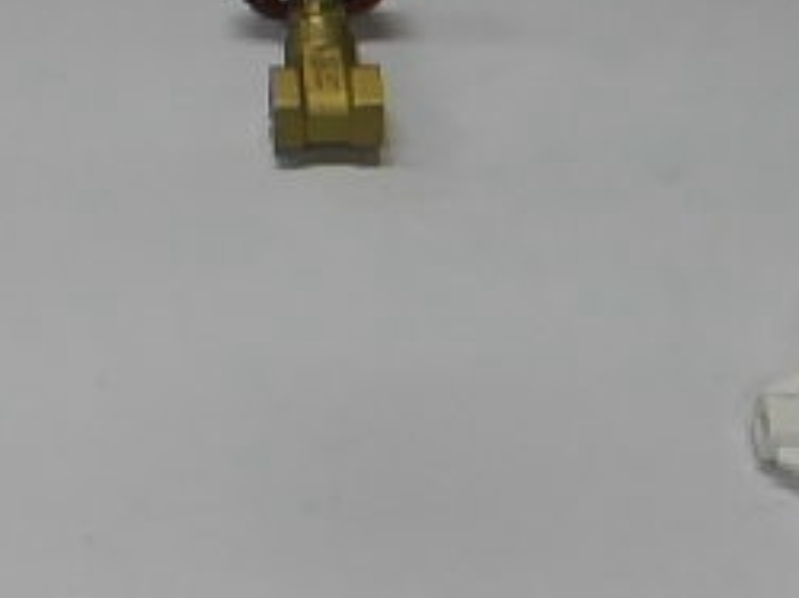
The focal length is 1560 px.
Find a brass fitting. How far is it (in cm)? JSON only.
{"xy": [321, 91], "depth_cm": 46.5}
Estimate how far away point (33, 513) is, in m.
0.40
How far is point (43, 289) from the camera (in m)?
0.44
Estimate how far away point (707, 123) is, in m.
0.50
